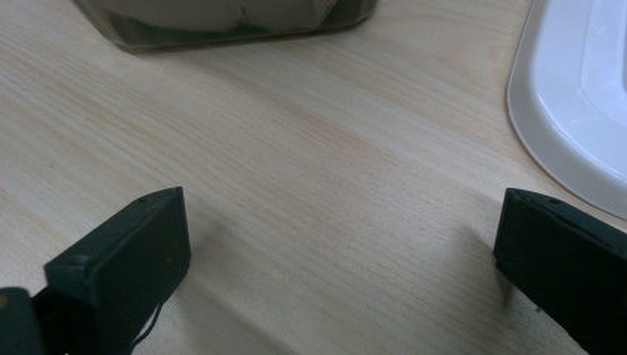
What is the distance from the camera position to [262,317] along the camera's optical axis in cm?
8.9

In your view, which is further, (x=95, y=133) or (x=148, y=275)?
(x=95, y=133)

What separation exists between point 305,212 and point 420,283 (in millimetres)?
40

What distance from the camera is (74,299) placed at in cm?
5.0

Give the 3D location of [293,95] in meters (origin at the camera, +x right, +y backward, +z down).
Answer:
(-0.008, -0.125, -0.032)

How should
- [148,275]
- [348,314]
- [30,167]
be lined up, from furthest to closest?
[30,167]
[348,314]
[148,275]

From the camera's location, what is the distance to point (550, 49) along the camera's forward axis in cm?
12.1

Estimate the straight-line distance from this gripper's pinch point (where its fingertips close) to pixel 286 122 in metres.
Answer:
0.034

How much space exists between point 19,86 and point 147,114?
0.056m

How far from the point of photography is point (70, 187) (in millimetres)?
107

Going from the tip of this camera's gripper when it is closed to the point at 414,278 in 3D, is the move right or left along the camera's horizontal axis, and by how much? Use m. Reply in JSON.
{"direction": "right", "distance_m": 0.021}

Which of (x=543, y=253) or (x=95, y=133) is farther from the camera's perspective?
(x=95, y=133)

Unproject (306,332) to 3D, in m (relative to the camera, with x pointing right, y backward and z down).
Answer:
(-0.002, -0.087, 0.042)

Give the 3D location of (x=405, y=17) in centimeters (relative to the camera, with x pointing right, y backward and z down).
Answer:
(4.3, -14.7, -7.3)

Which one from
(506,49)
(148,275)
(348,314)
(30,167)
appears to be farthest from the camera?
(506,49)

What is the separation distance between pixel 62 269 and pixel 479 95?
0.450 ft

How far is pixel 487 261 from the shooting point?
0.315 ft

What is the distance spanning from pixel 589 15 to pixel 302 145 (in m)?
0.130

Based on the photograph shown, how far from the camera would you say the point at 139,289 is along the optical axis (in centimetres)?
6.2

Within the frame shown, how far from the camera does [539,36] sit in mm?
125

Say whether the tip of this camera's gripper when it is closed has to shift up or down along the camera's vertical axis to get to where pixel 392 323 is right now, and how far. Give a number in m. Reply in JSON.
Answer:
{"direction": "down", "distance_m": 0.034}

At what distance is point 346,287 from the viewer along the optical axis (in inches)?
3.64

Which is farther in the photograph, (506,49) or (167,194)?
(506,49)

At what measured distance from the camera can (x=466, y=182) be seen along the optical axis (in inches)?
4.26

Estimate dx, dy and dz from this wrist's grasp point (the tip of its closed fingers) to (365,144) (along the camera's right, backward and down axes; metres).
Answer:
(0.010, -0.003, -0.018)

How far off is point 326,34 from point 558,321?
127 millimetres

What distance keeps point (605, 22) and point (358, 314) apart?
0.502ft
